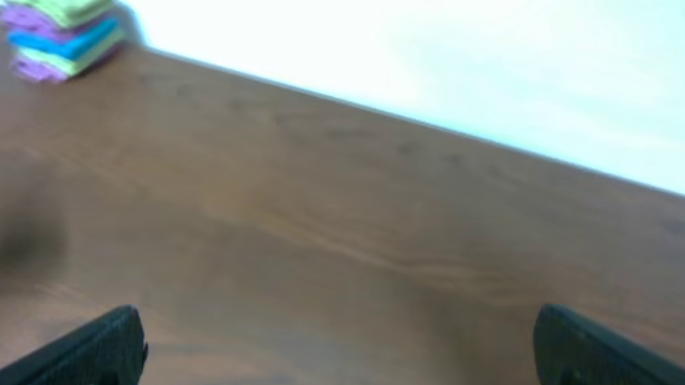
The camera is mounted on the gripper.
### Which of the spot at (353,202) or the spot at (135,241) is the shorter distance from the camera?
The spot at (135,241).

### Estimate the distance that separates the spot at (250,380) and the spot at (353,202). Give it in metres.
0.300 meters.

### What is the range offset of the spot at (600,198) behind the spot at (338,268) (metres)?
0.161 meters.

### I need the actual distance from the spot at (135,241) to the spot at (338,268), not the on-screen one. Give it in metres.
0.286 meters.

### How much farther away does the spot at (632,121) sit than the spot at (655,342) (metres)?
0.128 meters.

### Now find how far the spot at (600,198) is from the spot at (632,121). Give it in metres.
0.141 meters.

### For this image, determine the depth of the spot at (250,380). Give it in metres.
0.466 meters.

